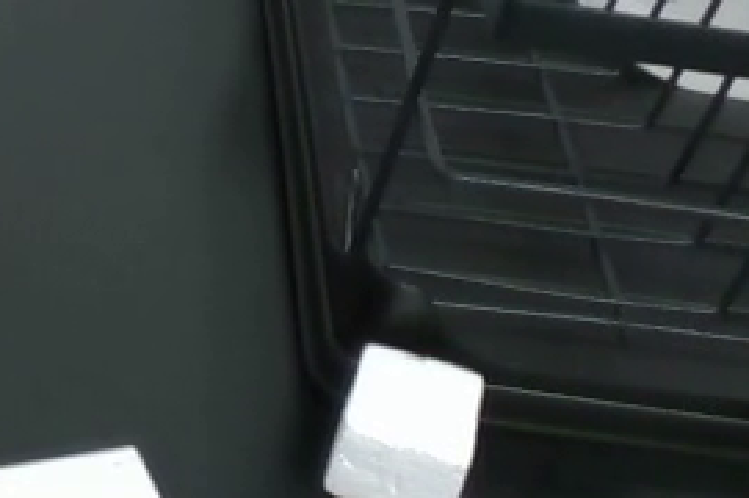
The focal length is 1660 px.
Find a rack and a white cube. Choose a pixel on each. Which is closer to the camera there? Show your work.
Rack: pixel (548, 189), depth ≈ 50.4 cm
White cube: pixel (407, 435), depth ≈ 42.3 cm
Compare the depths: 42.3 < 50.4
Closer: white cube
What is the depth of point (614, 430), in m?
0.480
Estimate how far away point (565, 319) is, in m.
0.485
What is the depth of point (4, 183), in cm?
53.2
